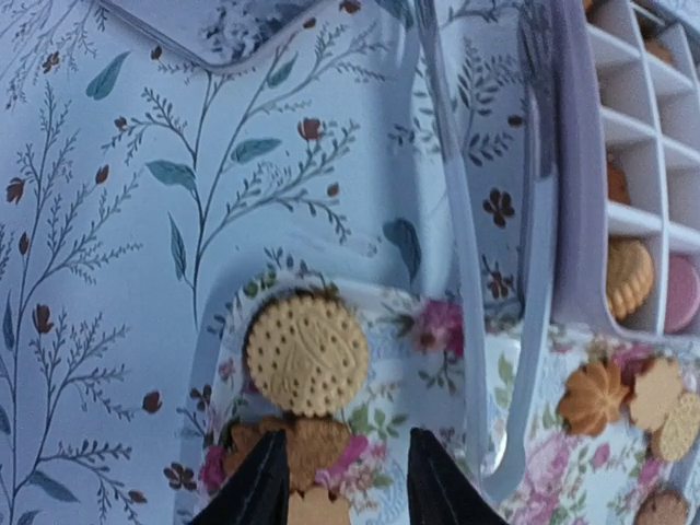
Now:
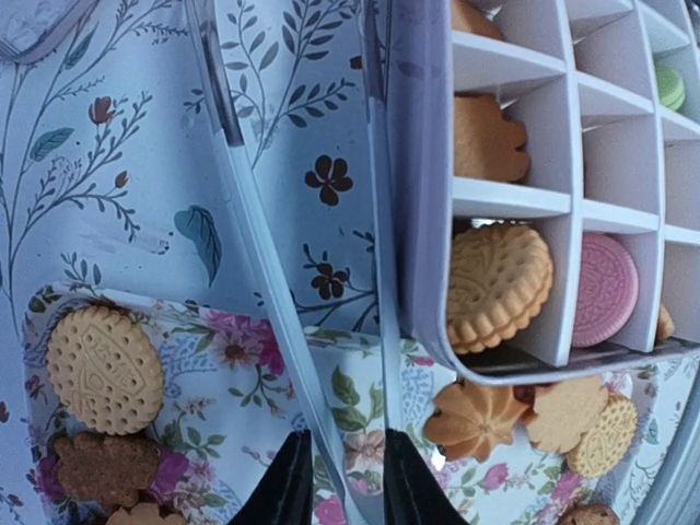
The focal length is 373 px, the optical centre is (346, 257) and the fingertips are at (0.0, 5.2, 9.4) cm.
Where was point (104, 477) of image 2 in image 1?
[289, 459]
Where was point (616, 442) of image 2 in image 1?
[687, 430]
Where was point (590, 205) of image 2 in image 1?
[673, 225]
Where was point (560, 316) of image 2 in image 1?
[657, 303]
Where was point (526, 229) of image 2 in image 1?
[634, 241]
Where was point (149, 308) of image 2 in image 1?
[372, 297]
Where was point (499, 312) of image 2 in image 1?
[626, 289]
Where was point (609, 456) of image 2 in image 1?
[682, 442]
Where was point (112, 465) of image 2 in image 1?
[301, 446]
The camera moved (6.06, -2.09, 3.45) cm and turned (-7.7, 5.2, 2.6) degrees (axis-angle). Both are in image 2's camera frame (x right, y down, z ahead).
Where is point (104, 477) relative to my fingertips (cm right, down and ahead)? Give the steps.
Same point in image 1: (289, 459)
Lens distortion: too large to triangulate
Estimated depth ≈ 10.5 cm
Right of the camera ≈ -9.3 cm
Down from the camera ≈ 8.4 cm
Offset = (right, down, depth) - fingertips = (-9.3, 8.4, 10.5) - (0.0, 5.2, 9.4) = (-9.3, 3.2, 1.1) cm
Between the fingers? no
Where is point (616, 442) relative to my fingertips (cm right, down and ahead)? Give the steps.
Same point in image 1: (687, 430)
Lens distortion: too large to triangulate
Estimated depth ≈ 14.4 cm
Right of the camera ≈ 14.2 cm
Down from the camera ≈ 9.7 cm
Offset = (right, down, depth) - fingertips = (14.2, 9.7, 14.4) - (0.0, 5.2, 9.4) = (14.2, 4.5, 5.0) cm
Between the fingers? no
